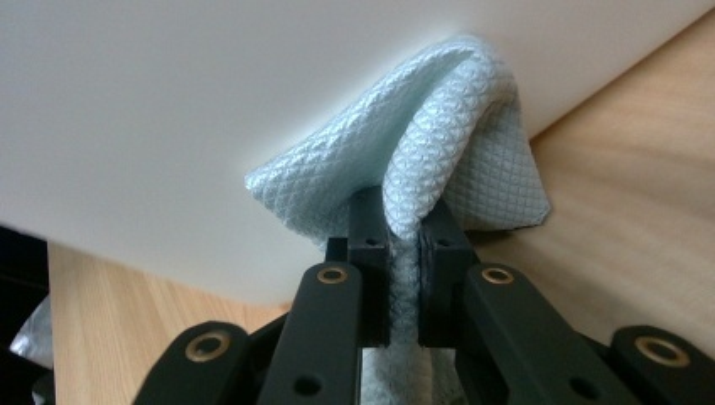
### Next, the distance between the spot at <137, 323> and the spot at <538, 230>. In centimeters, please.
20.5 cm

### Tell which is farther away: the spot at <137, 323> or the spot at <646, 178>.
the spot at <137, 323>

### How far back from the lens is the spot at <503, 129>, in centimeters?
9.2 cm

### If I drew a straight line from the spot at <646, 178> to the spot at <503, 129>, how long would it be, in centimeters?
5.4 cm

### Give the depth of the spot at <346, 81> relative to the camera. In centimeters, please.
8.7 cm

### Does the spot at <491, 316> appear closer to the camera than the spot at <606, 211> in this picture?
yes

